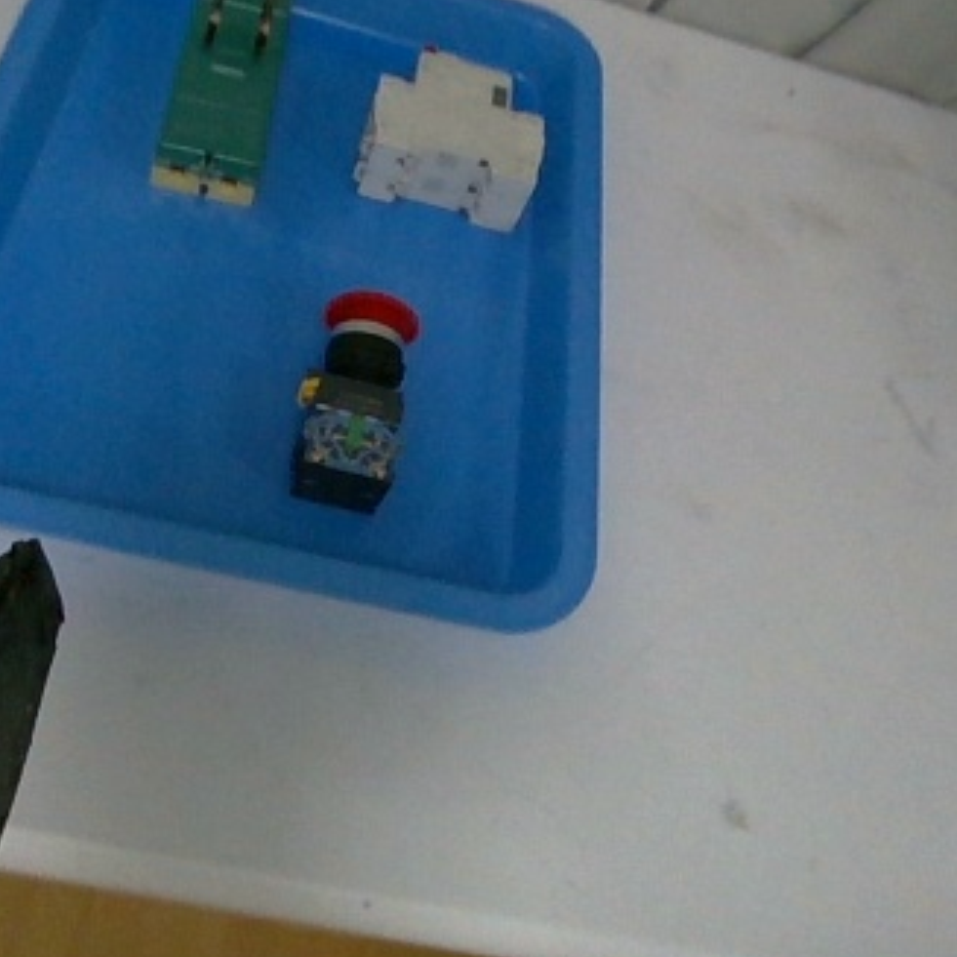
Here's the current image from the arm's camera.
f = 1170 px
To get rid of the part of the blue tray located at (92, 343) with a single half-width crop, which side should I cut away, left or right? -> left
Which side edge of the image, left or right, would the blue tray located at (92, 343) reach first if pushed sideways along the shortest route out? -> left
